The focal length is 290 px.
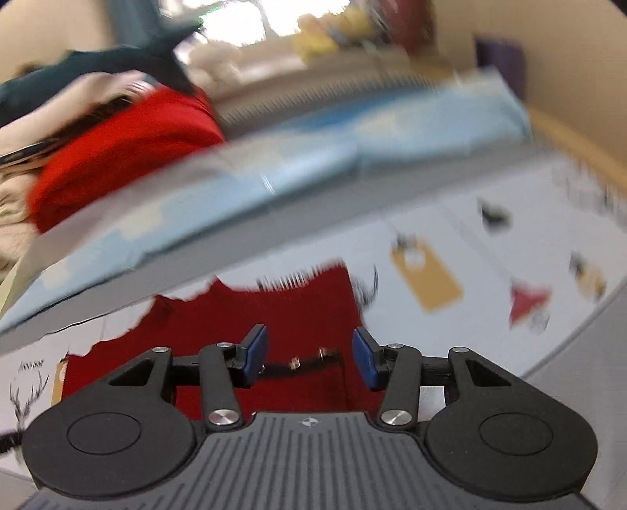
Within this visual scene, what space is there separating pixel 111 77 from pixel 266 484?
0.910 m

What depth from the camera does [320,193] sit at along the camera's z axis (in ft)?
1.708

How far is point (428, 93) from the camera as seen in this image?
0.610 metres

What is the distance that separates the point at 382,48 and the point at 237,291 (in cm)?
114.3

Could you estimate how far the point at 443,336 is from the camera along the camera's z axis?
0.292 m

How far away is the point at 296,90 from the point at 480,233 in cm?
91.1

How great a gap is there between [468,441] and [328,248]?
38.2 centimetres

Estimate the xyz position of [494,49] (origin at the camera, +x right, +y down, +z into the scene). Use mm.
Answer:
(671, -789, 697)

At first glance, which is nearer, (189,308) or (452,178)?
(189,308)

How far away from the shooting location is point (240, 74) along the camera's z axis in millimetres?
953

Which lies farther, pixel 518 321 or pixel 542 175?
pixel 542 175

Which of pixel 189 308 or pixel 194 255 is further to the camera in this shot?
pixel 194 255

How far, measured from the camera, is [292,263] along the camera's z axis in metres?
0.417

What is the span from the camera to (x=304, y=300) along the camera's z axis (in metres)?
0.343

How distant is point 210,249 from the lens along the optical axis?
480 millimetres

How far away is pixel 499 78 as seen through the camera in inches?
21.34

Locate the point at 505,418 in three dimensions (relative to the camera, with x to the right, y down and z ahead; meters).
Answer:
(0.044, 0.035, 0.049)
